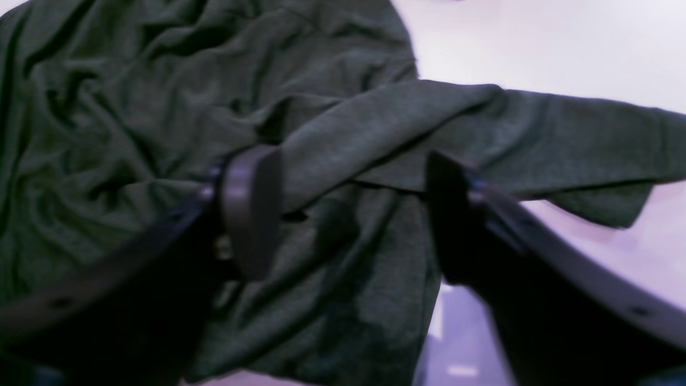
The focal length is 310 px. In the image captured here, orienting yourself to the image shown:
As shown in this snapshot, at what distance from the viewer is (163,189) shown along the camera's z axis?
0.675ft

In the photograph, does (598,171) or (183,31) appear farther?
(183,31)

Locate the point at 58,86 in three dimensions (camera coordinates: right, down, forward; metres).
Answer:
(-0.224, -0.084, 0.247)

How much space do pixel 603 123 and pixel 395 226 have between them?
12.6 cm

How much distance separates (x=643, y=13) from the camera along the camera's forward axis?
16.7 cm

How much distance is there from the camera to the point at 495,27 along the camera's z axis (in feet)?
0.62

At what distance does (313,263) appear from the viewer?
17.5 centimetres

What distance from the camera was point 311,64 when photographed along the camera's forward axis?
0.21 metres

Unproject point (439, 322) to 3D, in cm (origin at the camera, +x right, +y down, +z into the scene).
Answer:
(5.5, 7.4, 17.3)

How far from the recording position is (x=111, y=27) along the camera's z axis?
0.24 meters

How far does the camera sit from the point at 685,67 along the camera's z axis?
159mm

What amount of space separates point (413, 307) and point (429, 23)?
0.575 feet

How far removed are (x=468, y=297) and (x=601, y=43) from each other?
16.3 centimetres

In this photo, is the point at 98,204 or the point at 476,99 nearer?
the point at 476,99

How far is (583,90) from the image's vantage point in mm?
172

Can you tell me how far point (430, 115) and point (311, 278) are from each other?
0.366 ft

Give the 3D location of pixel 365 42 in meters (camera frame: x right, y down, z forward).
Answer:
(0.016, -0.102, 0.210)

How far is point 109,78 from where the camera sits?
0.780 ft

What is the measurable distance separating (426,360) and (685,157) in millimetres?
174

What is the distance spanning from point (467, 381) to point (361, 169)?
137 millimetres

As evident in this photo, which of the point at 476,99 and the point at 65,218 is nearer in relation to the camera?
the point at 476,99
